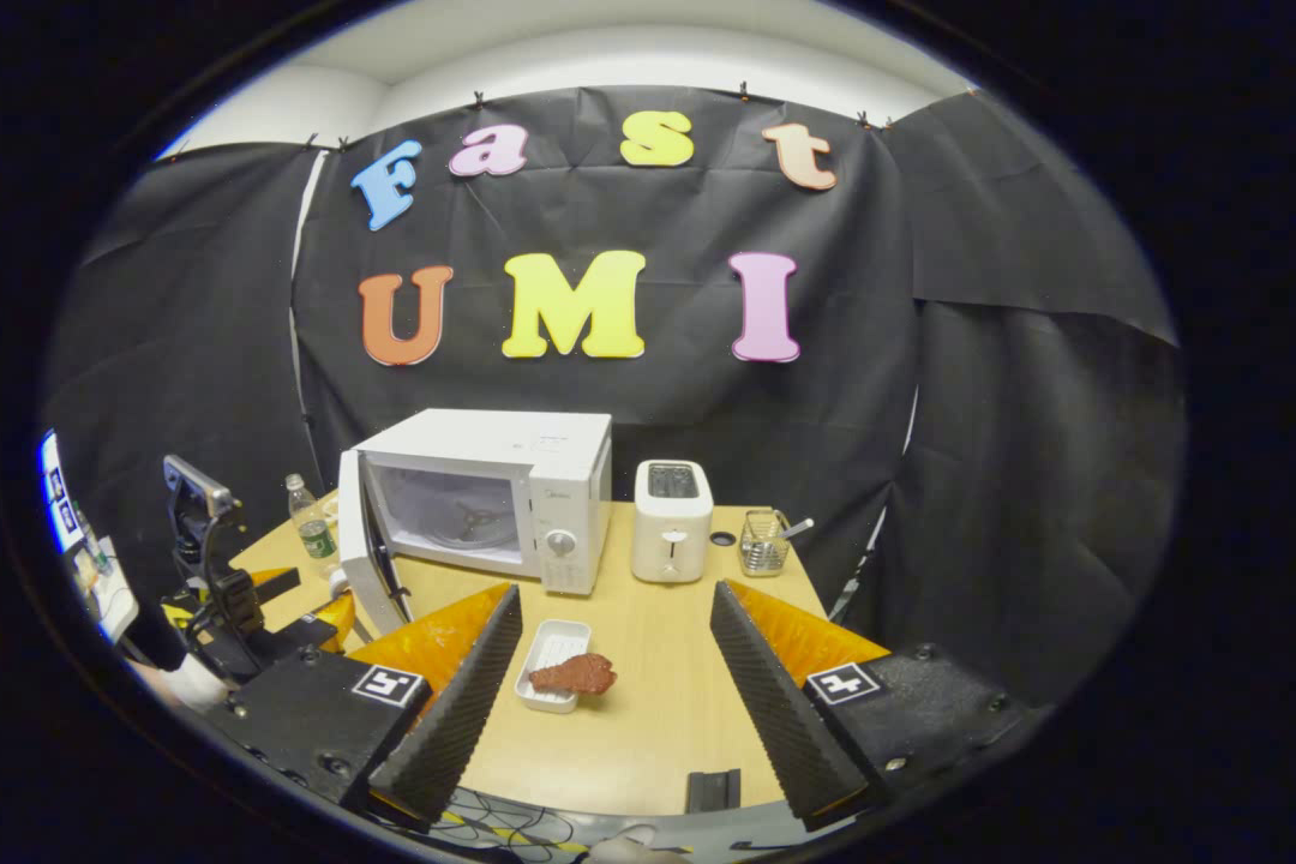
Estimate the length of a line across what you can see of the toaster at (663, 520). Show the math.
Actual span ≈ 11.8 cm
Endpoints: (635, 519), (710, 523)
Span in pixels = sqrt((710 - 635)^2 + (523 - 519)^2) = 75 px
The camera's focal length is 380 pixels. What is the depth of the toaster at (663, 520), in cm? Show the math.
Depth = focal length * actual span / span in pixels = 380 * 11.8 / 75 = 59.8 cm
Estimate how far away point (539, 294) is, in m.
0.890
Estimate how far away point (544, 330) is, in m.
0.919
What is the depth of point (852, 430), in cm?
82.5
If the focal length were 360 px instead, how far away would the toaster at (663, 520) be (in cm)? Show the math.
Depth = focal length * actual span / span in pixels = 360 * 11.8 / 75 = 56.6 cm
